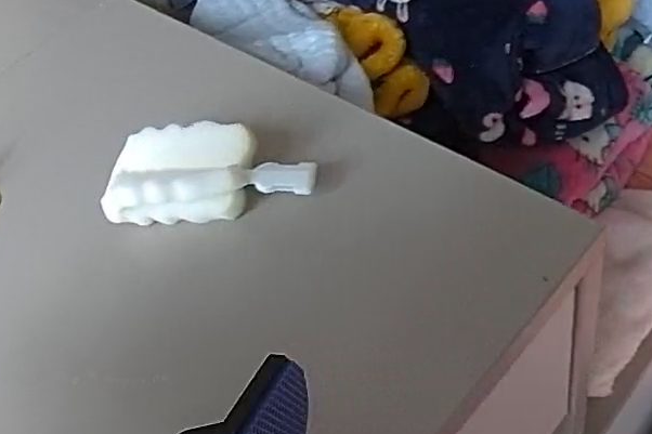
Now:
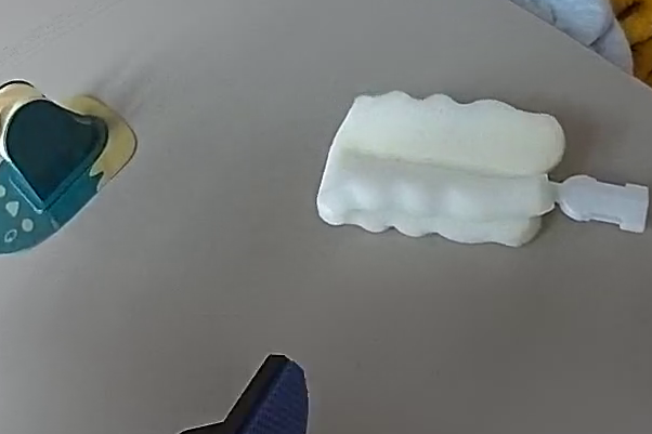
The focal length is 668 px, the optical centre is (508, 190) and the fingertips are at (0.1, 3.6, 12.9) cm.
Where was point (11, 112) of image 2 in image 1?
out of view
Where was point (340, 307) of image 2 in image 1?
[145, 293]
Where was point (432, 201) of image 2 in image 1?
[166, 193]
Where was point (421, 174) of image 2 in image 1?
[159, 177]
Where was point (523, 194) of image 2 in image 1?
[221, 178]
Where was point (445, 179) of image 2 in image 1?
[173, 177]
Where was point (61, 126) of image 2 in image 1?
out of view
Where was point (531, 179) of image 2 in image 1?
[226, 168]
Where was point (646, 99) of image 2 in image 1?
[339, 109]
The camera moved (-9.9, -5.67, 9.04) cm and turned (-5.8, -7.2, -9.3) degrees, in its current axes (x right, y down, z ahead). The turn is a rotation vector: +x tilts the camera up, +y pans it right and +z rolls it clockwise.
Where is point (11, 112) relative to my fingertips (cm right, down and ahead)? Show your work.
In image 1: out of view, so can't triangulate
Estimated depth ≈ 23.0 cm
Right of the camera ≈ -21.7 cm
Down from the camera ≈ -3.4 cm
Offset = (right, down, depth) - fingertips = (-21.7, -3.4, 23.0) - (0.1, 3.6, 12.9) = (-21.8, -7.0, 10.1) cm
Between the fingers? no
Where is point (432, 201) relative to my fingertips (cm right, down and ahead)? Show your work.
In image 1: (166, 193)
Lens distortion: too large to triangulate
Estimated depth ≈ 22.5 cm
Right of the camera = (x - centre x) × depth / focal length = (432 - 508) × 22.5 / 668 = -2.6 cm
Down from the camera = (y - centre y) × depth / focal length = (201 - 190) × 22.5 / 668 = 0.4 cm
Offset = (right, down, depth) - fingertips = (-2.6, 0.4, 22.5) - (0.1, 3.6, 12.9) = (-2.7, -3.2, 9.6) cm
Between the fingers? no
